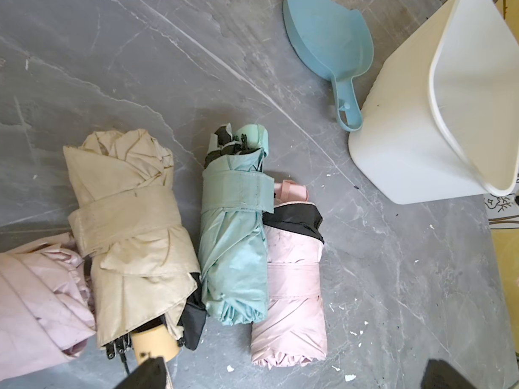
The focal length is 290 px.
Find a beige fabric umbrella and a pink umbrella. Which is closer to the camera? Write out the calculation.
Beige fabric umbrella: at (125, 222), depth ≈ 19.2 cm
Pink umbrella: at (289, 341), depth ≈ 24.7 cm
Compare the depths: 19.2 < 24.7
Answer: beige fabric umbrella
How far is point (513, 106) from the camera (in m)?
0.38
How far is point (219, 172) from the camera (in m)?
0.24
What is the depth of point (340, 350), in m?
0.33
